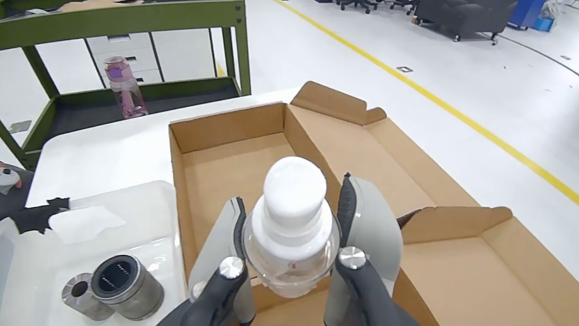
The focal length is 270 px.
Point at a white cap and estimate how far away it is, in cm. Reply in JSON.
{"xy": [292, 219], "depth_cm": 7.9}
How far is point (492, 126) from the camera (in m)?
1.765
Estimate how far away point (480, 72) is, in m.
2.428
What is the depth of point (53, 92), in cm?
89.6
